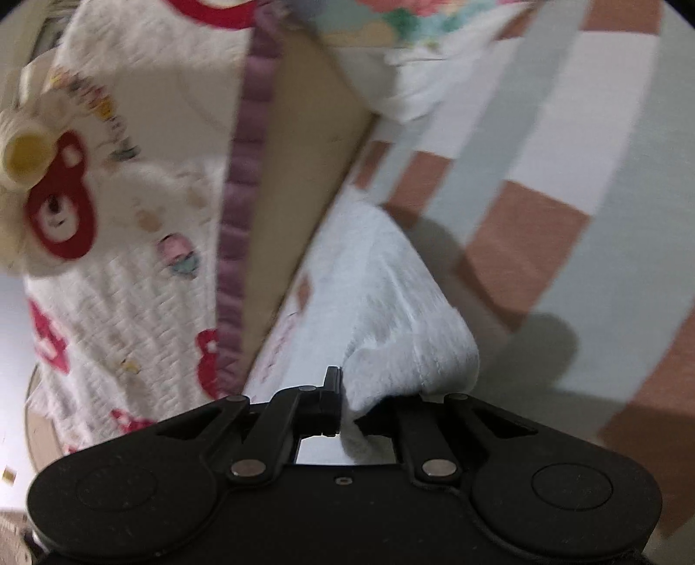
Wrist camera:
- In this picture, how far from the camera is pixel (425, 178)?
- About 238 millimeters
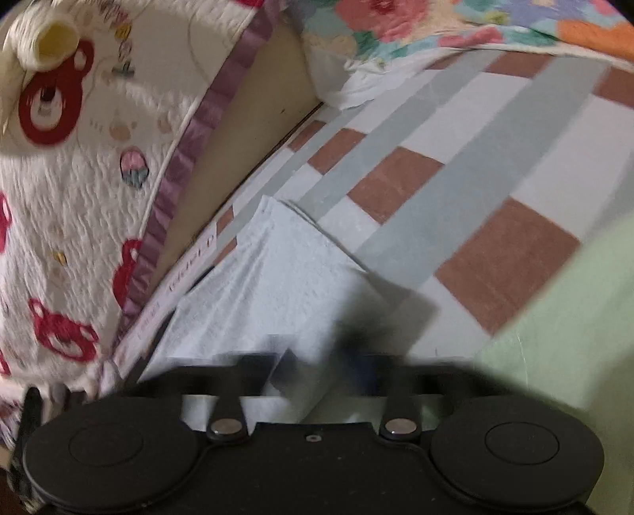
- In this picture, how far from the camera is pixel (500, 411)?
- About 53 millimeters
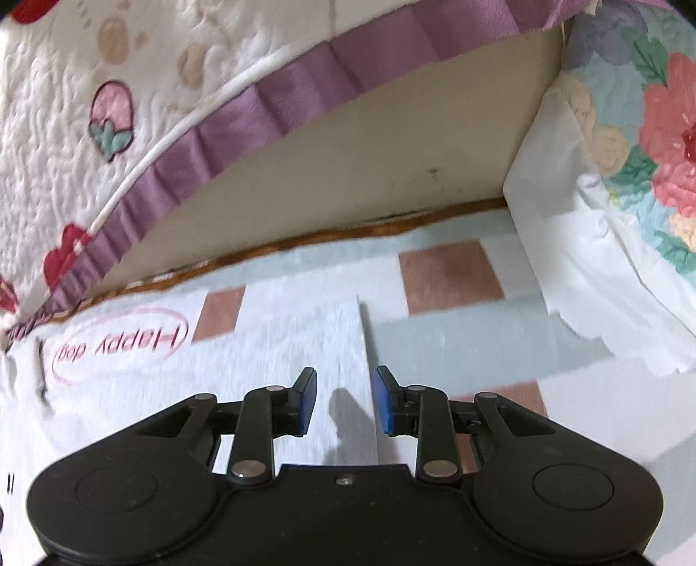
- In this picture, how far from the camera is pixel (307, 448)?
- About 175 millimeters
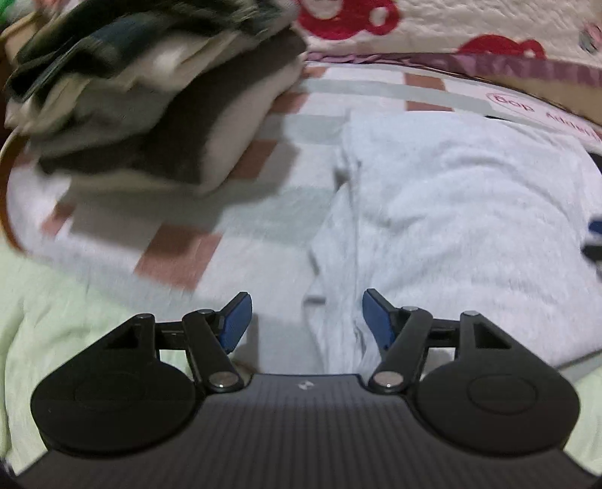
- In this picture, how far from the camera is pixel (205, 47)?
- About 156 millimeters
